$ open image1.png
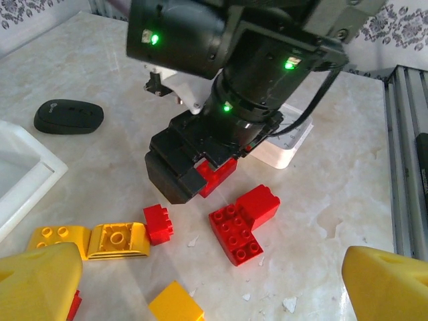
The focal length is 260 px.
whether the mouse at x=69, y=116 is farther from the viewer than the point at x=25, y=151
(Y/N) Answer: Y
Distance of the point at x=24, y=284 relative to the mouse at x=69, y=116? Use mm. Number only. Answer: 355
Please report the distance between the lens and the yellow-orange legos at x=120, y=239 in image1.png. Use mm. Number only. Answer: 272
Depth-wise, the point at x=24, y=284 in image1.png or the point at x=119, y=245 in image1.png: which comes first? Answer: point at x=24, y=284 in image1.png
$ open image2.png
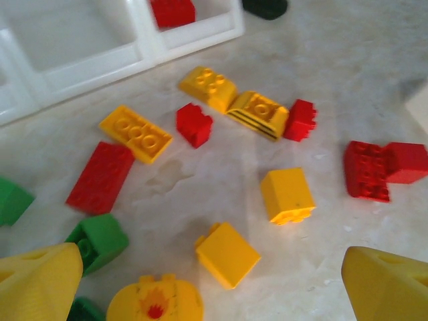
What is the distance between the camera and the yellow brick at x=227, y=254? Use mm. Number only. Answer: 194
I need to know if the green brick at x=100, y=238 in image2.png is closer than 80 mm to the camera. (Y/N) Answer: N
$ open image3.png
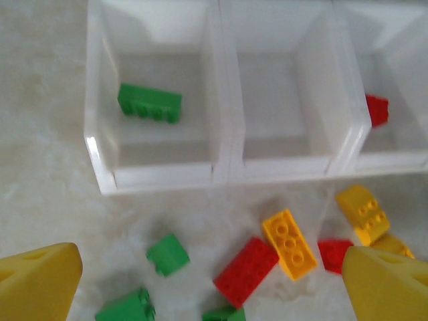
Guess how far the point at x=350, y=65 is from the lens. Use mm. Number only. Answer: 256
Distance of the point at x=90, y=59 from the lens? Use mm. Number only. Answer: 224
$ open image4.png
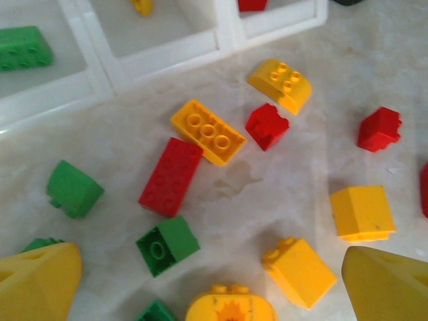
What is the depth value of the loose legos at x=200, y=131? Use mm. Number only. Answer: 235
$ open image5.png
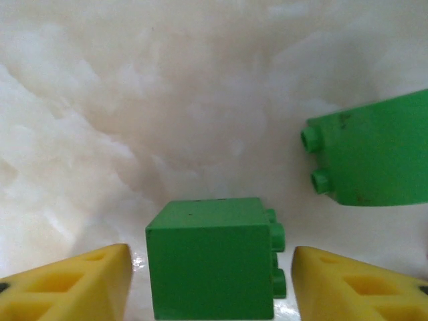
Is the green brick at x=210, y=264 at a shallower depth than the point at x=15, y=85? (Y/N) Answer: Y
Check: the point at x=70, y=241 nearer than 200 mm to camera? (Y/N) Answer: Y
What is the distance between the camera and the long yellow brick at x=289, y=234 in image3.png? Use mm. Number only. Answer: 277
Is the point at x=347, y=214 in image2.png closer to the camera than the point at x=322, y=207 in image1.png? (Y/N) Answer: Y
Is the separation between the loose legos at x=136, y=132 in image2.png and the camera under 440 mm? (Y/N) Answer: Y
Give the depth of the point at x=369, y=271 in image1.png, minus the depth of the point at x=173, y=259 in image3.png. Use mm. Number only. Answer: -162
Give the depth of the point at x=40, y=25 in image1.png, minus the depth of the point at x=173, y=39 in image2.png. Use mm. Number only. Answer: 286
